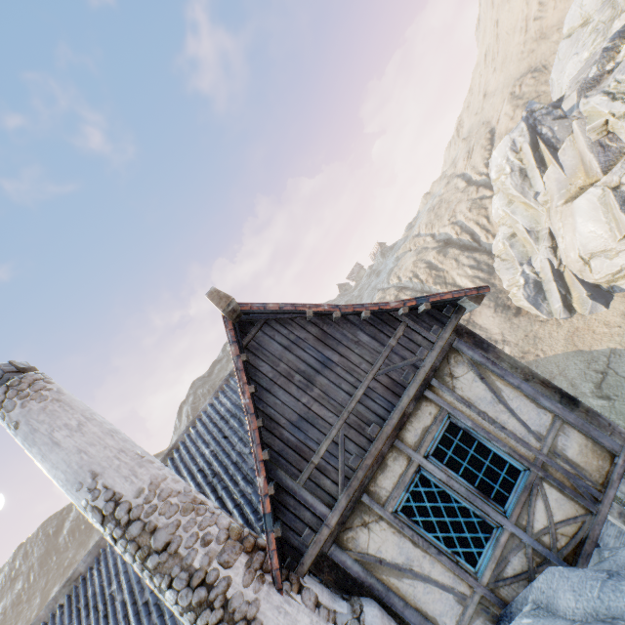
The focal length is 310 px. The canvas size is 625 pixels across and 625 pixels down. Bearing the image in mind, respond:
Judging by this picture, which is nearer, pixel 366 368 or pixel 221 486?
pixel 366 368

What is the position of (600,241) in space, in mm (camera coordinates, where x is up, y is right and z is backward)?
(4669, 18967, -20609)

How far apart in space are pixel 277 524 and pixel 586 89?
31.4 meters

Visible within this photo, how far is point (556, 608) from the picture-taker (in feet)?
11.1

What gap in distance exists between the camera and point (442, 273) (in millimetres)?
38156

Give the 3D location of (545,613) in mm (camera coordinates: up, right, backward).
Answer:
(-3271, 2529, -3393)

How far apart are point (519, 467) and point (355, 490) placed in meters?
2.40

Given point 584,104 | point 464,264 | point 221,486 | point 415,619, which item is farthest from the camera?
point 464,264

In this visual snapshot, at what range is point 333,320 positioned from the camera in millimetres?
4832

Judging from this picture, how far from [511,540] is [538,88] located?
156 ft

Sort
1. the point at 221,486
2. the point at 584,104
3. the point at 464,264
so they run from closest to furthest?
the point at 221,486, the point at 584,104, the point at 464,264

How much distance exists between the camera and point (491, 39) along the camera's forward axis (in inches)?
2104

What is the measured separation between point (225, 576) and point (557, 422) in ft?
16.1

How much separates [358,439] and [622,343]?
2211cm

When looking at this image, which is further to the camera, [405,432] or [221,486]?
[221,486]

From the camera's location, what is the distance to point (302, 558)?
3945 mm

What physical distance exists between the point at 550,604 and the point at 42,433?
20.8 feet

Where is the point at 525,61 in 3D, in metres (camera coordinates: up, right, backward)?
(32.34, 27.44, -40.19)

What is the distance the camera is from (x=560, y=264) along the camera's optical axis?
78.3 ft

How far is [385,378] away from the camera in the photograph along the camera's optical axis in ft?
15.1

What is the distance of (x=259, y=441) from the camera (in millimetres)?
4059

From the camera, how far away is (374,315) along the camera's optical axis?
4.87 metres

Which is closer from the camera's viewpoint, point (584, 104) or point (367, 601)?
point (367, 601)
